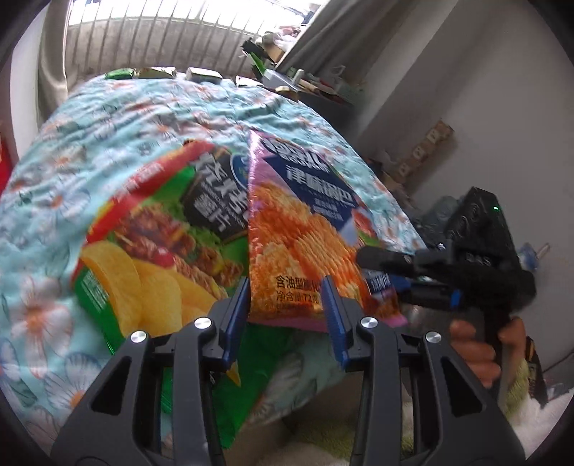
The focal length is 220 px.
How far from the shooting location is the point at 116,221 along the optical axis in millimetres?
107

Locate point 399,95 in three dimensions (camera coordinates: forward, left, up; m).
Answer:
(1.265, -0.825, 0.986)

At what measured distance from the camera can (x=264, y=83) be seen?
1177mm

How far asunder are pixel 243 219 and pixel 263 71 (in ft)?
5.39

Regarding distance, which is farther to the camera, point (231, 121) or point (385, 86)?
point (385, 86)

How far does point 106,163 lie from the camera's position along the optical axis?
0.15 m

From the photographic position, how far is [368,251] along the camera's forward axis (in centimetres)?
16.5

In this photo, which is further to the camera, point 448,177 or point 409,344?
point 448,177

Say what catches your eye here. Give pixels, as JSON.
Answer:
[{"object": "green chip bag", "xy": [150, 251]}, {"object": "floral quilt", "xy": [108, 125]}]

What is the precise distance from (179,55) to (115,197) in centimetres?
230.3

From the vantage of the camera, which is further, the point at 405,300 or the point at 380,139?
the point at 380,139

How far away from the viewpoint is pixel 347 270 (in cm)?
15.3

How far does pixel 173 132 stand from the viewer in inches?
8.81

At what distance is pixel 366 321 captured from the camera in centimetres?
7.6

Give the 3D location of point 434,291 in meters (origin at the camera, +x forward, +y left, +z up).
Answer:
(0.180, -0.147, -0.064)

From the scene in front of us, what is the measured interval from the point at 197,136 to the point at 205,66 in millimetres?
2245

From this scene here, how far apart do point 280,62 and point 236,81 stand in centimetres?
99.7

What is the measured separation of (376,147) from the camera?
5.674ft
